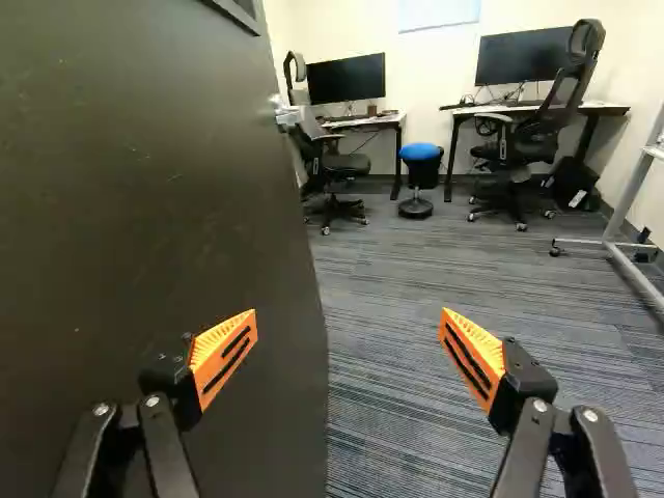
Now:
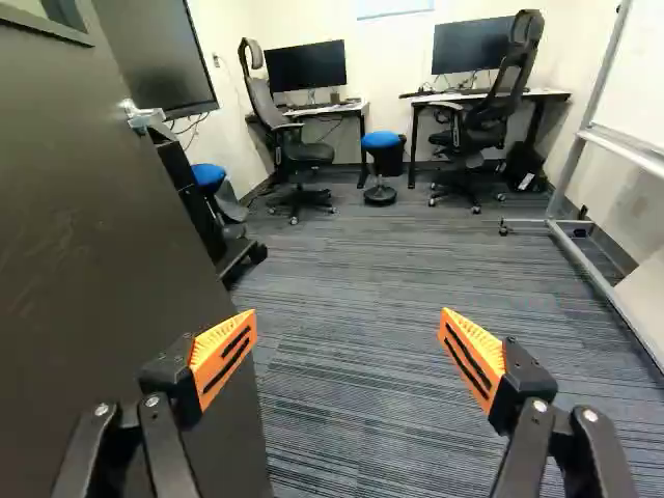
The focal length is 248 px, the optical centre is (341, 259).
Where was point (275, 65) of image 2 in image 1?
[315, 79]
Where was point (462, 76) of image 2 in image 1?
[507, 87]
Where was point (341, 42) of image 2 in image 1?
[382, 55]
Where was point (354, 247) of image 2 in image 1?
[388, 261]
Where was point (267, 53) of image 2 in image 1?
[308, 67]
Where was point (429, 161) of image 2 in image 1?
[467, 174]
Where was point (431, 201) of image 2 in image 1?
[470, 216]
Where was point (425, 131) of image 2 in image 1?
[465, 143]
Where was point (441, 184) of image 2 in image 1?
[481, 198]
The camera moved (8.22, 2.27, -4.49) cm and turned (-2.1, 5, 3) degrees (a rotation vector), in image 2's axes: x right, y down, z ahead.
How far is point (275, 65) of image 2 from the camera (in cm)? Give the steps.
Same point in image 1: (315, 79)
Lens distortion: small
With the camera's turn undone = (315, 79) rotated by (2.1, -5, -3) degrees = (282, 64)
Shift in x = 282 - 275 = 7 px, too small to triangulate
Estimated depth ≈ 245.6 cm
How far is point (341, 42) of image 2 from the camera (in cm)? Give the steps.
Same point in image 1: (382, 55)
Lens distortion: small
With the camera's turn undone = (382, 55) rotated by (2.1, -5, -3) degrees = (350, 40)
Shift in x = 350 - 341 = 9 px, too small to triangulate
Estimated depth ≈ 223.8 cm
